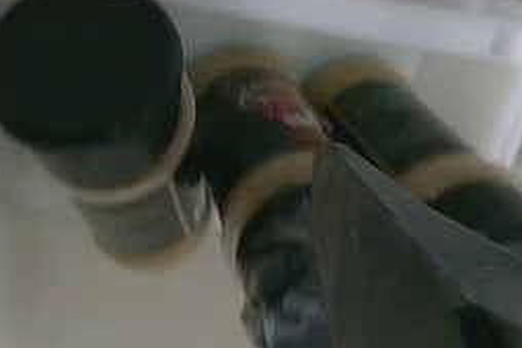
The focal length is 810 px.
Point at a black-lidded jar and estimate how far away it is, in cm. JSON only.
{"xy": [83, 71], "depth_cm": 17.1}
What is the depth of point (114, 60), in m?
0.173
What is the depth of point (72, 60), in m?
0.172
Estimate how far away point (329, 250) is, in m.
0.135
